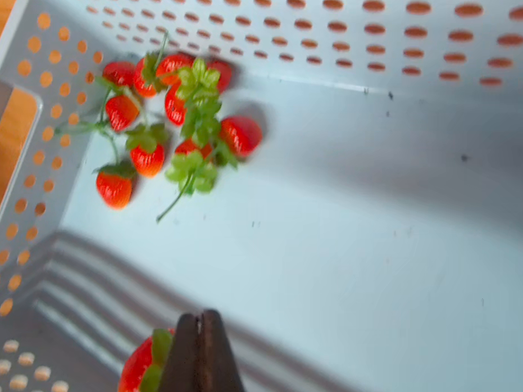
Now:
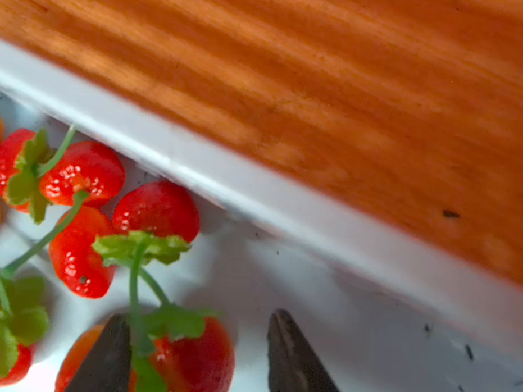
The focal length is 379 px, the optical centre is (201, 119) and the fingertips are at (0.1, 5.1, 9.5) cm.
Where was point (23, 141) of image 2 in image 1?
[143, 62]
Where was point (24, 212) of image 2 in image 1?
[150, 96]
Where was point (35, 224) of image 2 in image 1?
[155, 101]
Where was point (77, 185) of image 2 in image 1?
[170, 73]
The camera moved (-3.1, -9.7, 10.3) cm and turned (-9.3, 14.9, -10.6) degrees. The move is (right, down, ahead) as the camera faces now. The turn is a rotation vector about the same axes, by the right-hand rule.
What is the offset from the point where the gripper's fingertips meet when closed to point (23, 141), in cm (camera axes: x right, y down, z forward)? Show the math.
In image 1: (143, 62)
Lens distortion: small
With the camera's turn undone = (143, 62) rotated by (9.3, -14.9, 10.6) degrees = (50, -31)
Parallax in y = -31 - 141 = -172 px
Pixels from centre = -31 - 119 = -150 px
Depth = (focal length × move down - pixels from centre × move ahead) / parallax = (379 × (-9.7) - (-150) × 10.3) / (-172) = (-3676.3 - (-1545)) / (-172) = -2131.3 / (-172) = 12.4 cm
Right of the camera = (x - centre x) × depth / focal length = (23 - 201) × 12.4 / 379 = -5.8 cm
Down from the camera = (y - centre y) × depth / focal length = (141 - 119) × 12.4 / 379 = 0.7 cm
Offset = (right, down, depth) - fingertips = (-5.8, 0.7, 12.4) - (0.1, 5.1, 9.5) = (-5.9, -4.4, 2.9) cm
Between the fingers? no
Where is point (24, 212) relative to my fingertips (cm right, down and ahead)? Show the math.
In image 1: (150, 96)
Lens distortion: small
With the camera's turn undone = (150, 96) rotated by (9.3, -14.9, 10.6) degrees = (53, 9)
Parallax in y = 9 - 212 = -203 px
Pixels from centre = 9 - 119 = -110 px
Depth = (focal length × move down - pixels from centre × move ahead) / parallax = (379 × (-9.7) - (-110) × 10.3) / (-203) = (-3676.3 - (-1133)) / (-203) = -2543.3 / (-203) = 12.5 cm
Right of the camera ≈ -5.9 cm
Down from the camera ≈ 2.9 cm
Offset = (right, down, depth) - fingertips = (-5.9, 2.9, 12.5) - (0.1, 5.1, 9.5) = (-6.0, -2.2, 3.0) cm
Between the fingers? no
